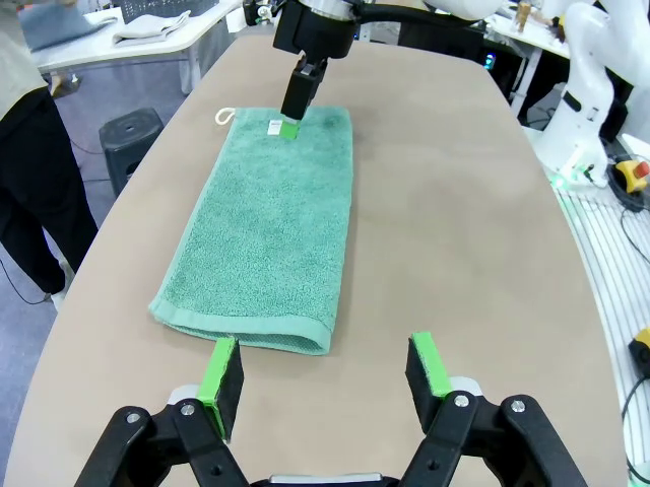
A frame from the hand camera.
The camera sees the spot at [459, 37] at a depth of 1507 mm.
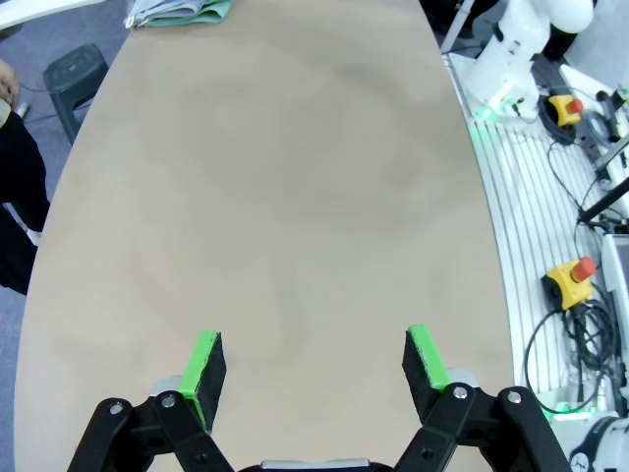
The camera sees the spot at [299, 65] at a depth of 526 mm.
